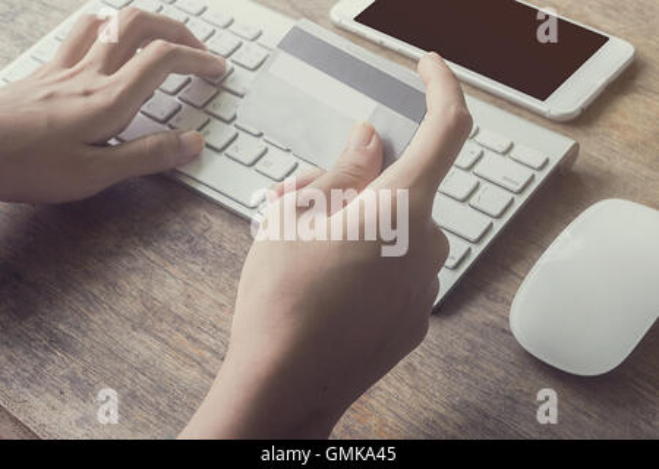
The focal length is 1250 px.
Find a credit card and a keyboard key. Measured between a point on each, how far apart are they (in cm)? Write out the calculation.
Credit card: at (331, 95), depth: about 57.4 cm
Keyboard key: at (229, 178), depth: about 59.4 cm
Difference across the image: about 6.1 cm
Depth difference = 59.4 - 57.4 = 2.0 cm
Distance = sqrt(difference across the image^2 + depth difference^2) = sqrt(6.1^2 + 2.0^2) = 6.4 cm
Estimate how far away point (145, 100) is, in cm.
62.2
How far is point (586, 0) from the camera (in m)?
0.68
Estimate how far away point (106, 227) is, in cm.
58.8
